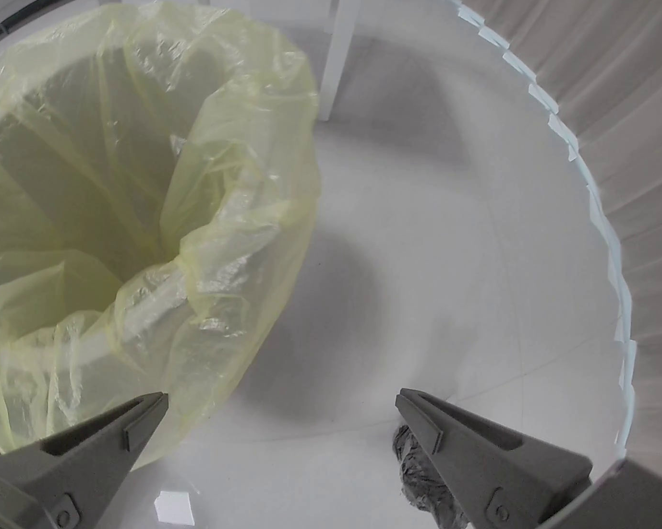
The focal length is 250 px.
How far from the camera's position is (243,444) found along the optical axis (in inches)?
10.07

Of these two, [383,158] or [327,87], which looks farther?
[383,158]

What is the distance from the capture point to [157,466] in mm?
214

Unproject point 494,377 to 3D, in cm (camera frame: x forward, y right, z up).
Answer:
(36.8, 28.2, -18.3)

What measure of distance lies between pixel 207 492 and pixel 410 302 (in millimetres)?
386

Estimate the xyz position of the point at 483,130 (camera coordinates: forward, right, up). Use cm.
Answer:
(53.9, 38.7, 32.3)

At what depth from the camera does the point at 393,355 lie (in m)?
0.34

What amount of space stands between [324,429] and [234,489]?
0.483 ft

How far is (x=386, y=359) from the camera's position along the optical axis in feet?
1.08

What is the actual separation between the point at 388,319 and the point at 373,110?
396 millimetres

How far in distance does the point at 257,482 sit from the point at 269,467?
0.03 metres

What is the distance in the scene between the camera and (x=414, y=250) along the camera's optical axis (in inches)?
15.19

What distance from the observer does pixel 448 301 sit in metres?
0.38

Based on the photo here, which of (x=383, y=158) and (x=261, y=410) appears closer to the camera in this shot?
(x=261, y=410)

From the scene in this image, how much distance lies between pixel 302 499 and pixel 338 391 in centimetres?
16.3

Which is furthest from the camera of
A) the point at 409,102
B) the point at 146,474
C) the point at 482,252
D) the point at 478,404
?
the point at 409,102

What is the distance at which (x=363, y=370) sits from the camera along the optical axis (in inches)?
12.58

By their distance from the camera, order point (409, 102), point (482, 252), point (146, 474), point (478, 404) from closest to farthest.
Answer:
point (146, 474)
point (478, 404)
point (482, 252)
point (409, 102)

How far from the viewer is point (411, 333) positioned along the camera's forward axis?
1.147 ft

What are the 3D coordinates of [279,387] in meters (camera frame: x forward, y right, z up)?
(0.287, -0.061, -0.155)

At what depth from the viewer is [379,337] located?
33.7 centimetres

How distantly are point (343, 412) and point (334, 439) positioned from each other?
0.04 meters
